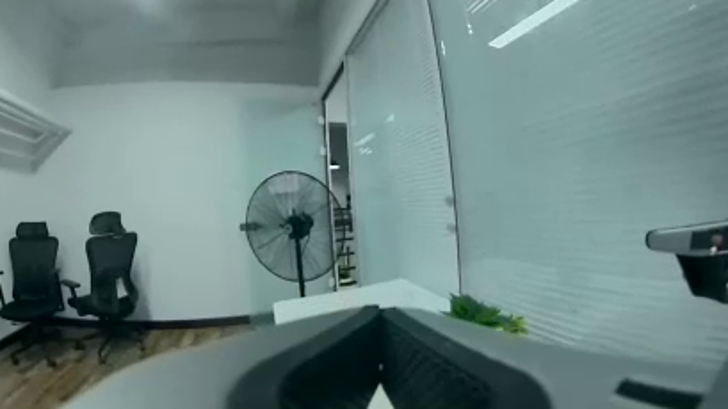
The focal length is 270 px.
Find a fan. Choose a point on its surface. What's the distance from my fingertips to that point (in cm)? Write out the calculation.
Where the fingertips would meet: at (404, 297), depth ~ 11.0 cm
Fan: at (285, 226), depth ~ 171.9 cm
Ahead = object depth - fingertip depth = 171.9 - 11.0 = 160.9 cm
Right of the fingertips ~ -67.7 cm
Down from the fingertips ~ 29.8 cm
Total distance = sqrt(ahead**2 + right**2 + down**2) = sqrt(160.9**2 + (-67.7)**2 + 29.8**2) = 177.1 cm
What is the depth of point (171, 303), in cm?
198.5
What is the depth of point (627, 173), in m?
0.433
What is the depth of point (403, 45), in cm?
122.8
